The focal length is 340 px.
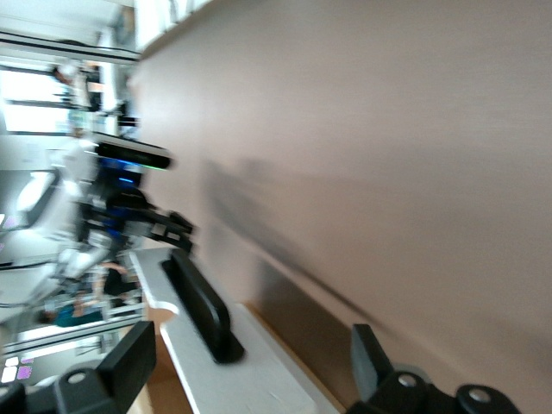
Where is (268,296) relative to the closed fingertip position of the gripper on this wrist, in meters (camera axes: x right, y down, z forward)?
(-0.004, 0.081, 0.370)

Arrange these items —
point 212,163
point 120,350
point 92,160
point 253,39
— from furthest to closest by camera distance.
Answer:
point 212,163 > point 253,39 > point 92,160 > point 120,350

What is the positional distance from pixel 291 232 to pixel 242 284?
0.208m

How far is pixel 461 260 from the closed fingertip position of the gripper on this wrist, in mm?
178

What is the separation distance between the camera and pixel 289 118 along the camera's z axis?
441 millimetres

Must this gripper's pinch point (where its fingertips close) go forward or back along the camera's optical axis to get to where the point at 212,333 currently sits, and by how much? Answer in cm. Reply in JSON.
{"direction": "forward", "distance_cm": 14.2}

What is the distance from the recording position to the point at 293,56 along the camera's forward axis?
16.61 inches

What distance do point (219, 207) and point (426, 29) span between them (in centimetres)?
50.9

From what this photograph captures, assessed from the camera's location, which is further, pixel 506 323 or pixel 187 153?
pixel 187 153

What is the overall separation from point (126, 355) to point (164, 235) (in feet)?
1.260

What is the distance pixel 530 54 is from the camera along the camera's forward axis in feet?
0.677

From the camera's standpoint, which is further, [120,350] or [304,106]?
[304,106]

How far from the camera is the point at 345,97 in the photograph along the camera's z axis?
348 mm

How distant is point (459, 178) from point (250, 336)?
0.237m

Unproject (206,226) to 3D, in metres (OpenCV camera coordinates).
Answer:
(-0.166, 0.042, 0.773)

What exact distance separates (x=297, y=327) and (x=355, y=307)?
13.3 centimetres

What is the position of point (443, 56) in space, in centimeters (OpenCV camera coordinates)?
(12.7, -11.7, 25.4)

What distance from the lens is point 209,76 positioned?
2.237 feet

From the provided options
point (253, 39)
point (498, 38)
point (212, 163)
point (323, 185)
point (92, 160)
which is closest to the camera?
point (498, 38)

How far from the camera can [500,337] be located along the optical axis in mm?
234

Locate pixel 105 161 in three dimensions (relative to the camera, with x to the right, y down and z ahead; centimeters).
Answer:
(-23.4, -6.3, 45.0)

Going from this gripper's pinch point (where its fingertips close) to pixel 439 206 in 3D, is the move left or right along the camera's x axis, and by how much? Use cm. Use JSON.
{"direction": "right", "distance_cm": 14.0}

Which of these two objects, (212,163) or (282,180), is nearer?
(282,180)

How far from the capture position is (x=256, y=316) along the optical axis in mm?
557

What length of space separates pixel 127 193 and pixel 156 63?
0.786 metres

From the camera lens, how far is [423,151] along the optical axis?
10.84 inches

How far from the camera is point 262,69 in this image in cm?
49.2
